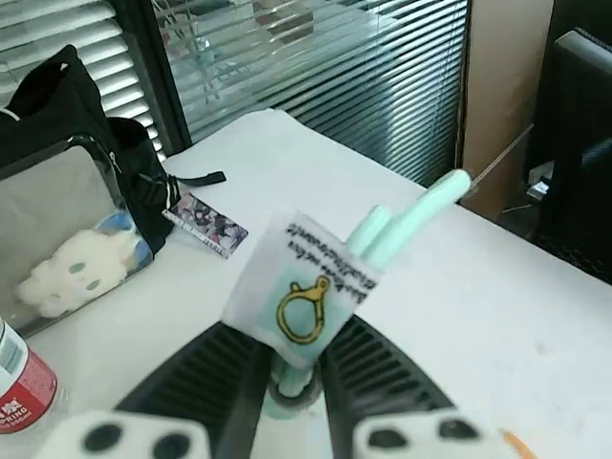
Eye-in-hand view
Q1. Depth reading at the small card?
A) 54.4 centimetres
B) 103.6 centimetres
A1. A

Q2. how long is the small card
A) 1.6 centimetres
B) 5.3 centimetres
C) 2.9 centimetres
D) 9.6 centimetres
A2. D

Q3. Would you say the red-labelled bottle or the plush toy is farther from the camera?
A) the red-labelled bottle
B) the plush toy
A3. B

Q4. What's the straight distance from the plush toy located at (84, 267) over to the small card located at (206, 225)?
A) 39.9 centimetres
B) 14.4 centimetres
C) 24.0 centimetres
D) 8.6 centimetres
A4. B

